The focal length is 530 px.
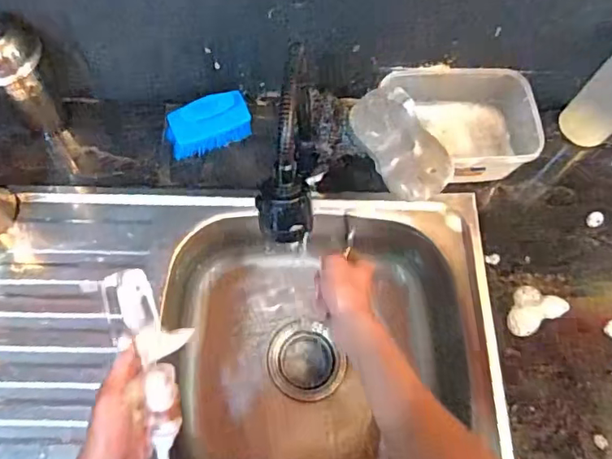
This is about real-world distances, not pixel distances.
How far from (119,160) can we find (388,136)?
14.47 inches

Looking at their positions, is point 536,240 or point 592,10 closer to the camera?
point 592,10

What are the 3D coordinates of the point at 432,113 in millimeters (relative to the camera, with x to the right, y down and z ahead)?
(181, -168, 764)

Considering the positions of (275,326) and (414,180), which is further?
(275,326)

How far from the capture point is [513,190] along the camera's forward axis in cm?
74.4

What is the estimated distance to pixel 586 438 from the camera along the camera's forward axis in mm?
634

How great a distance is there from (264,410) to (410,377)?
27.8 cm

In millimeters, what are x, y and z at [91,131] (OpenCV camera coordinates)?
(-306, -141, 742)

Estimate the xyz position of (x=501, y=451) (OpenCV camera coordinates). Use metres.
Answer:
(0.217, 0.245, 0.619)

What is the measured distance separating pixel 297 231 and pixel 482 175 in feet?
1.147

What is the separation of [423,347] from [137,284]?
433mm

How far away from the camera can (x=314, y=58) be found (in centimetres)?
69.6

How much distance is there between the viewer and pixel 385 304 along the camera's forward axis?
0.800 m

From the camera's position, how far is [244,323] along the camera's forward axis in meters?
0.764

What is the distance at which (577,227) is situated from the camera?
72.0 cm

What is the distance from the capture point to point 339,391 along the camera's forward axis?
753 millimetres

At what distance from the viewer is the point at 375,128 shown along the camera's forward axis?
0.627 metres

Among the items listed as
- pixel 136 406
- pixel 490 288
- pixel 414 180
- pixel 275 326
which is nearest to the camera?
pixel 136 406

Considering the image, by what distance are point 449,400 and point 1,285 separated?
57.2 cm

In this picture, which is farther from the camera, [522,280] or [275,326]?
[275,326]

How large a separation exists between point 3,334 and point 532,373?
2.078 feet

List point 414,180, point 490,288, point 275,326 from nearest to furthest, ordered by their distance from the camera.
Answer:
point 414,180 → point 490,288 → point 275,326

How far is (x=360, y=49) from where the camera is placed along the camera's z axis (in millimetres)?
687
